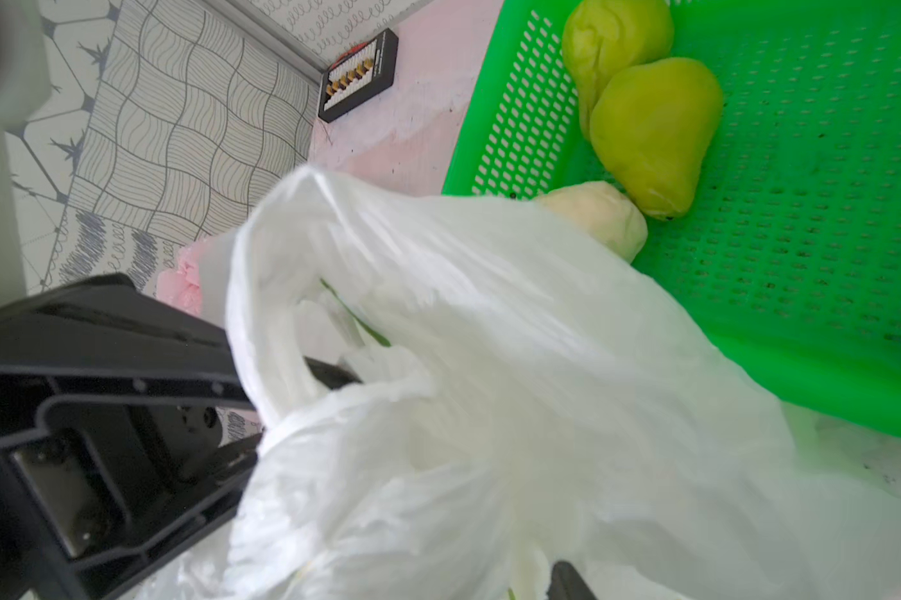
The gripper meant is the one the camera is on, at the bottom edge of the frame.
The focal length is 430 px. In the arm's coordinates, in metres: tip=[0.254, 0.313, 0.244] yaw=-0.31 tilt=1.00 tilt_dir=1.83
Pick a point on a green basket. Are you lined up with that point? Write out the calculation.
Green basket: at (863, 256)
Going straight down, the gripper lands at: (693, 532)
Offset right in the picture ~ 0.104 m
Offset up in the picture ~ 0.133 m
Picture right, in the arm's axes = (cos(yaw), sin(yaw)) = (cos(-0.31), sin(-0.31)) = (0.952, -0.305)
Picture up, in the arm's axes = (-sin(yaw), cos(yaw)) = (0.305, 0.952)
Move = offset right * picture right + offset up * picture up = 0.104 * (0.952, -0.305) + 0.133 * (0.305, 0.952) = (0.140, 0.095) m
New position = tip + move = (0.254, 0.313) + (0.140, 0.095) = (0.394, 0.408) m
Length of the move = sqrt(0.140**2 + 0.095**2) = 0.169 m
Lined up (within 0.02 m)? 0.169 >= 0.02, so no
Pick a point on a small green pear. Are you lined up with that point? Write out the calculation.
Small green pear: at (658, 111)
Going straight down, the gripper lands at: (693, 532)
Offset right in the picture ~ 0.033 m, ignoring height (the point only appears left of the landing spot because of the viewpoint)
Offset up in the picture ~ 0.218 m
Picture right, in the arm's axes = (cos(yaw), sin(yaw)) = (cos(-0.31), sin(-0.31)) = (0.952, -0.305)
Picture up, in the arm's axes = (-sin(yaw), cos(yaw)) = (0.305, 0.952)
Move = offset right * picture right + offset up * picture up = 0.033 * (0.952, -0.305) + 0.218 * (0.305, 0.952) = (0.098, 0.197) m
New position = tip + move = (0.254, 0.313) + (0.098, 0.197) = (0.352, 0.510) m
Length of the move = sqrt(0.098**2 + 0.197**2) = 0.220 m
Lined up (within 0.02 m)? 0.220 >= 0.02, so no
